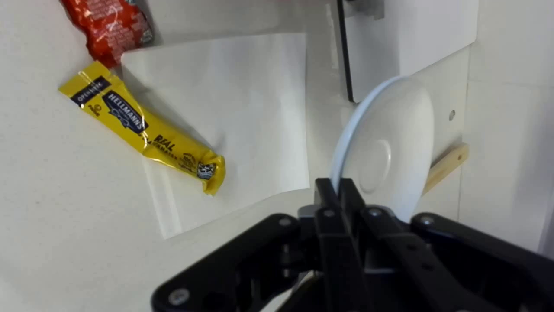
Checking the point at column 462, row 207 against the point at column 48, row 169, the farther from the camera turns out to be the point at column 462, row 207.
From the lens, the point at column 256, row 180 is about 24.0cm away.
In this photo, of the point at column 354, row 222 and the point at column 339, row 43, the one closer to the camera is the point at column 354, row 222.
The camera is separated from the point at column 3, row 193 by 15.3cm.
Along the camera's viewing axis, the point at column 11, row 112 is 14.7cm out.
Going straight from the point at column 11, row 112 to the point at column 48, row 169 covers 3.1cm.
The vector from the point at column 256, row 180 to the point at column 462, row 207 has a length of 37.3cm.
